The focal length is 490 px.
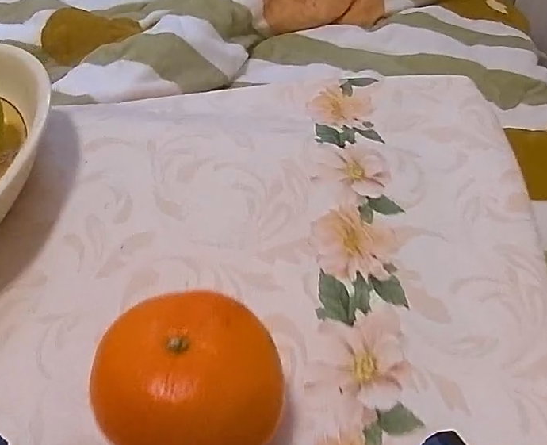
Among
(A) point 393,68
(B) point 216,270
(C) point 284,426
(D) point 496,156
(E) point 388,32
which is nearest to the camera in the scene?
(C) point 284,426

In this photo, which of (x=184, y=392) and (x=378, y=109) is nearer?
(x=184, y=392)

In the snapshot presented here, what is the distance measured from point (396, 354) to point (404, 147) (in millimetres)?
117

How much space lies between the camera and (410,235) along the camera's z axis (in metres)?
0.211

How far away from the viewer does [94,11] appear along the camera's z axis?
73.1cm

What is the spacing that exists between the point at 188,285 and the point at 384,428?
0.092 m

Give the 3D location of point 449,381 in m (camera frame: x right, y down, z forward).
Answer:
(0.067, 0.056, 0.167)

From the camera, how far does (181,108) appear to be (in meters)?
0.283

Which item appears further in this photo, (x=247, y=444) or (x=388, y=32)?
(x=388, y=32)

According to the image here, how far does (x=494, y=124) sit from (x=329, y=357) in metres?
0.169

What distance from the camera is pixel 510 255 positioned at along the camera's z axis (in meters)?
0.198

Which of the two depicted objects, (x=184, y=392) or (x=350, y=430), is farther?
(x=350, y=430)

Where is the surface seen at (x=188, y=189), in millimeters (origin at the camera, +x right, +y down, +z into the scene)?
(-38, -15, 220)

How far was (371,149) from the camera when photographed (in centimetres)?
24.7

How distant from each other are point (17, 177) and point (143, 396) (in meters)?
0.112

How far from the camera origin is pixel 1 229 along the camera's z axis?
199 mm

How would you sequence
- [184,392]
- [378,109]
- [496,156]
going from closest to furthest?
[184,392] → [496,156] → [378,109]

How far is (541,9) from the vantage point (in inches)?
36.86

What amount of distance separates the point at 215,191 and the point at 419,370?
0.384 ft

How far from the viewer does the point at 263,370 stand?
0.128 metres

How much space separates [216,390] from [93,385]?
0.040 metres

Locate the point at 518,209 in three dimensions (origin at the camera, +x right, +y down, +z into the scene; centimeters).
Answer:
(11.7, -1.0, 21.3)

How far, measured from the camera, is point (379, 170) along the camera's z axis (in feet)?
0.778
